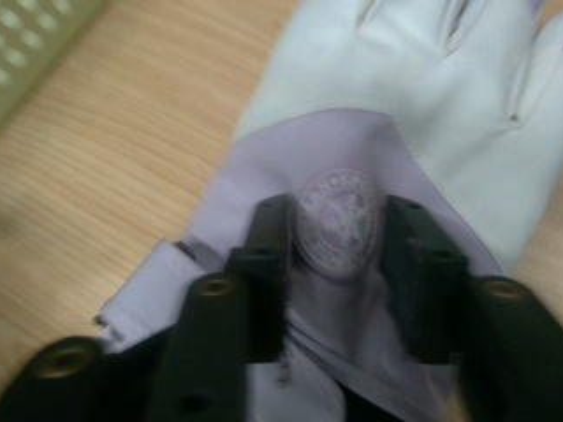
Need to know how much deeper pixel [34, 132] is than pixel [498, 83]. Give it in cm.
=> 13.7
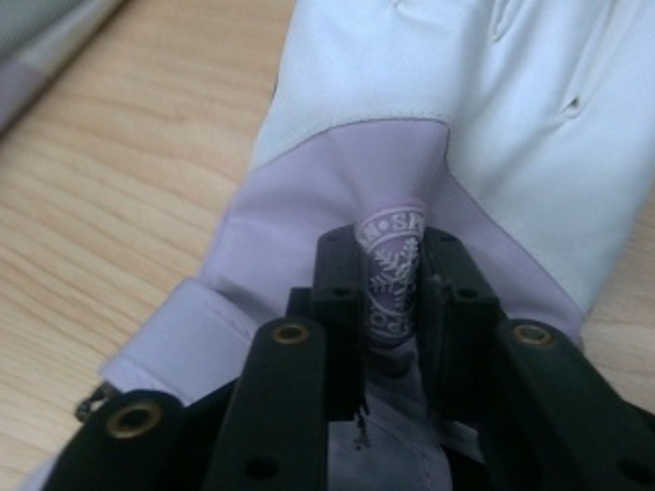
Need to know how much deeper pixel [148, 283] is than pixel [394, 324]. Give it in cm.
=> 4.9
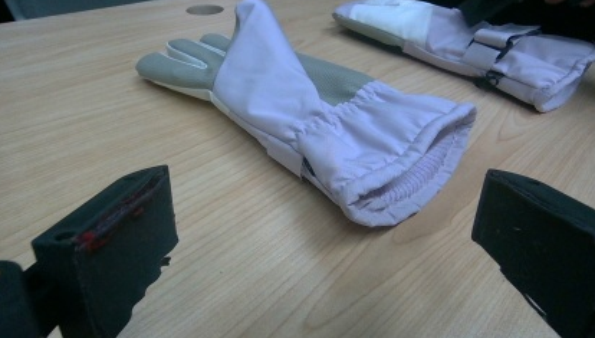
Need to know how much deeper pixel [572, 104] is than pixel [219, 104]. Give it in cm.
=> 5.6
